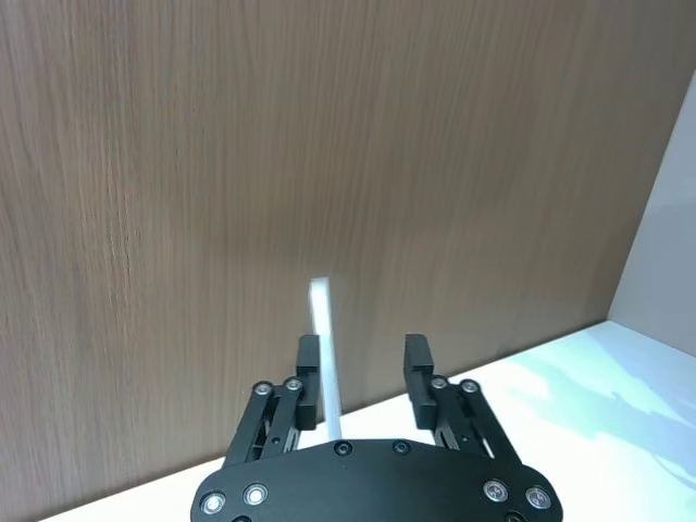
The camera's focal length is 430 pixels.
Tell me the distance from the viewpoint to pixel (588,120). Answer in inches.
about 19.4in
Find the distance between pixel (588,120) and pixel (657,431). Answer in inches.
about 14.1in
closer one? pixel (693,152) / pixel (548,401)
pixel (548,401)
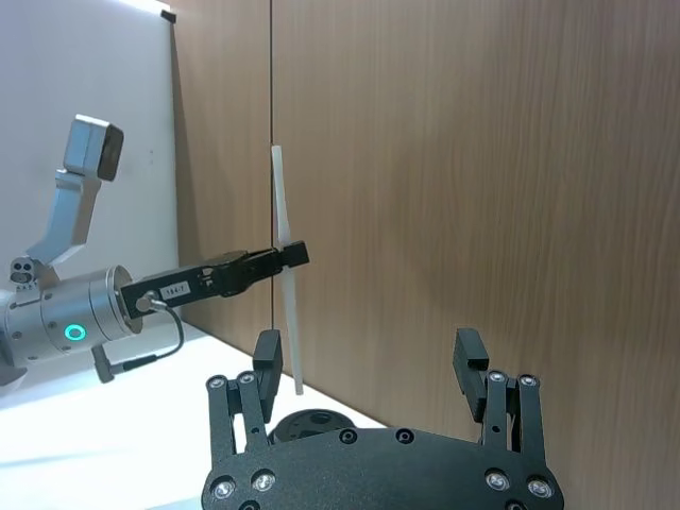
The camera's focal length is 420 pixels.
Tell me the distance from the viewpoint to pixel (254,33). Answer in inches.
about 26.1in
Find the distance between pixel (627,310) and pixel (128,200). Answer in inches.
about 33.1in
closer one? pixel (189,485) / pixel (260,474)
pixel (260,474)
